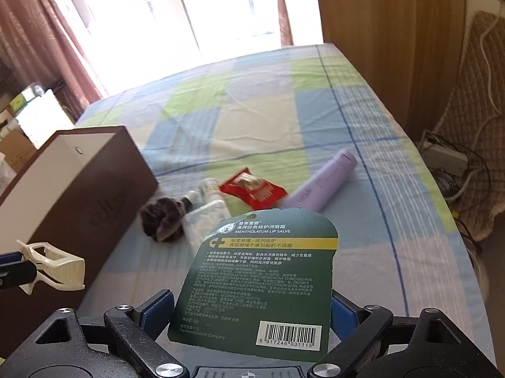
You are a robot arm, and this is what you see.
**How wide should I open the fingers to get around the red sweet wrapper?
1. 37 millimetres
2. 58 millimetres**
1

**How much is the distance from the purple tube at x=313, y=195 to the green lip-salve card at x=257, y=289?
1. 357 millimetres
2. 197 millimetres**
2

